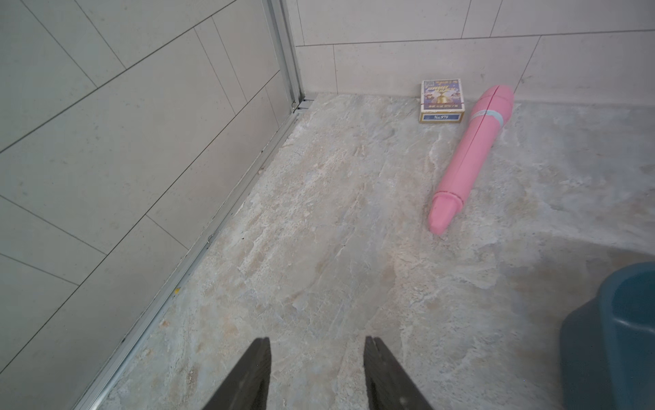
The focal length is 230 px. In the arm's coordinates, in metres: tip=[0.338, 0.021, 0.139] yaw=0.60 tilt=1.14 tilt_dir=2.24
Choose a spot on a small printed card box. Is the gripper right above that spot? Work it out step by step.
Small printed card box: at (442, 101)
Where the gripper would land: (345, 369)
Offset right in the picture ~ 0.168 m
Offset up in the picture ~ 0.311 m
Picture right, in the arm's axes = (cos(yaw), sin(yaw)) = (cos(0.60), sin(0.60)) = (0.825, 0.565)
Picture up, in the arm's axes = (-sin(yaw), cos(yaw)) = (-0.565, 0.825)
Move = offset right * picture right + offset up * picture up = 0.168 * (0.825, 0.565) + 0.311 * (-0.565, 0.825) = (-0.037, 0.351) m
Target = tip + move = (0.338, 0.021) + (-0.037, 0.351) = (0.301, 0.372) m
Distance to move = sqrt((-0.037)**2 + 0.351**2) = 0.353 m
Lined up (within 0.02 m)? 0.353 >= 0.02, so no
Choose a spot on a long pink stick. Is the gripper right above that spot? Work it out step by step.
Long pink stick: at (467, 156)
Where the gripper would land: (345, 369)
Offset right in the picture ~ 0.154 m
Offset up in the picture ~ 0.185 m
Picture right, in the arm's axes = (cos(yaw), sin(yaw)) = (cos(0.60), sin(0.60)) = (0.825, 0.565)
Picture up, in the arm's axes = (-sin(yaw), cos(yaw)) = (-0.565, 0.825)
Move = offset right * picture right + offset up * picture up = 0.154 * (0.825, 0.565) + 0.185 * (-0.565, 0.825) = (0.023, 0.240) m
Target = tip + move = (0.338, 0.021) + (0.023, 0.240) = (0.361, 0.261) m
Distance to move = sqrt(0.023**2 + 0.240**2) = 0.241 m
Lined up (within 0.02 m)? 0.241 >= 0.02, so no
